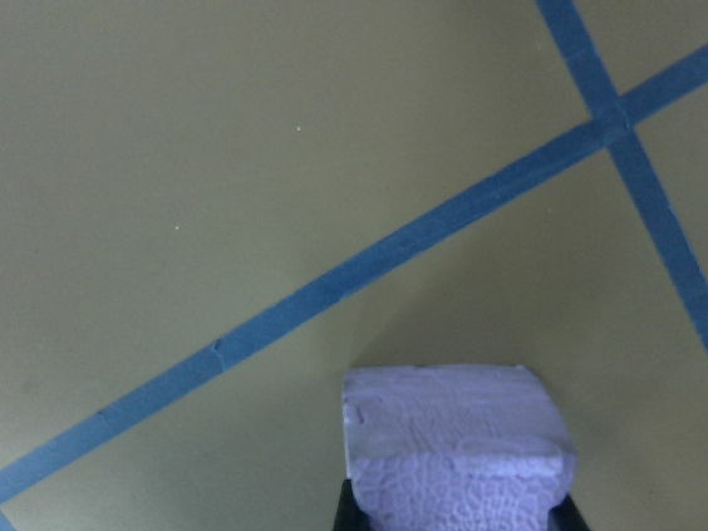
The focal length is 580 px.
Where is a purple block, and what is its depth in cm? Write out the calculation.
Location: (461, 457)
Edge pixels: (353, 483), (570, 483)
Size in the image = 570 - 353 = 217 px
Actual size ≈ 5.1 cm
Depth = focal length * actual size / size in the image = 580 * 5.1 / 217 = 13.6 cm
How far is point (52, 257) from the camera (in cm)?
17.8
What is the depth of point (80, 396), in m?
0.187
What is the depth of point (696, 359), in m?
0.193
